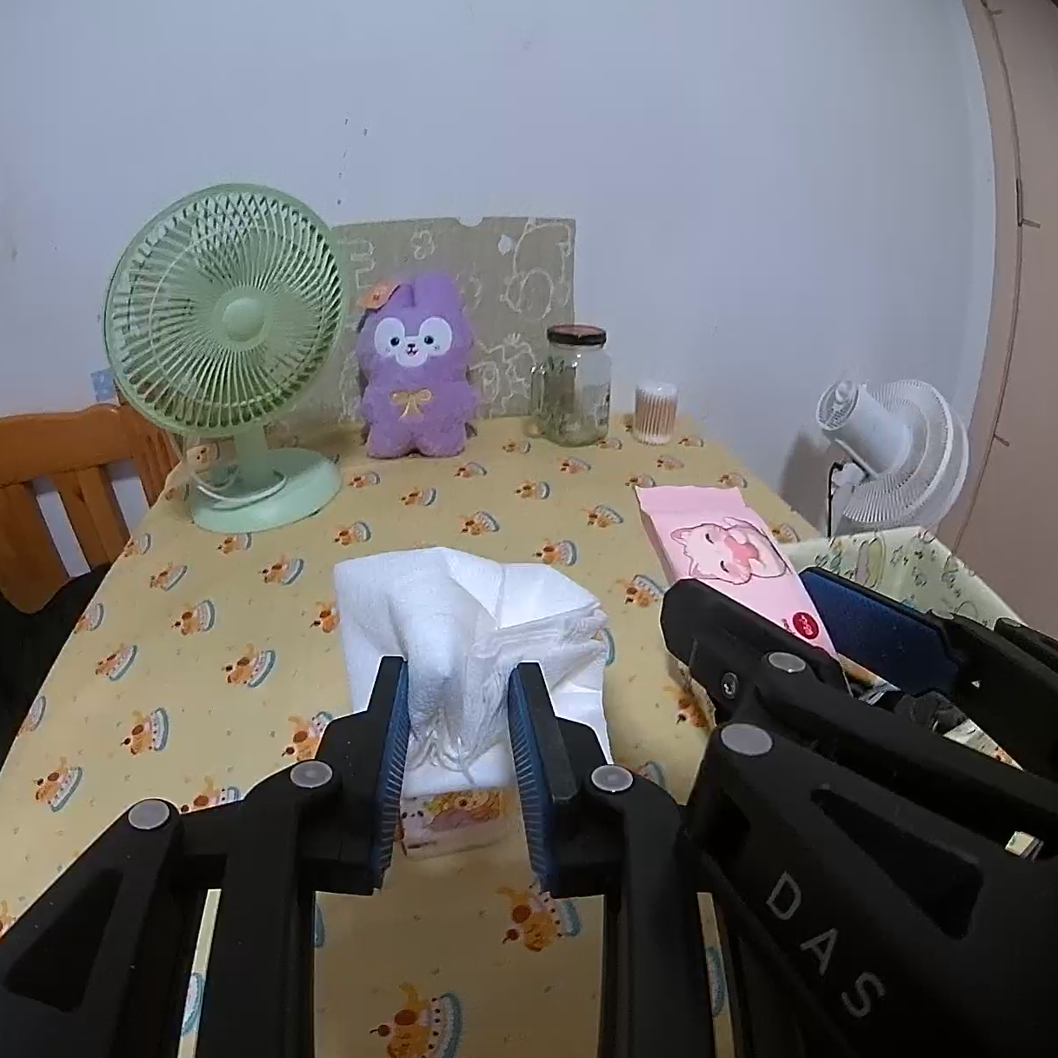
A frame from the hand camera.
Question: Please check if the fuzzy purple plush rabbit's width goes beyond 0.28 meters.
Answer: No

Question: Measure the white cloth at 460,616 to the matt green plastic fan at 229,295, straight line. Use m. Just the number.
Answer: 0.349

Question: Estimate the real-world distance between the soft printed tissue pack at 707,534 and the fuzzy purple plush rabbit at 416,337. Use m. Just the number.
Answer: 0.514

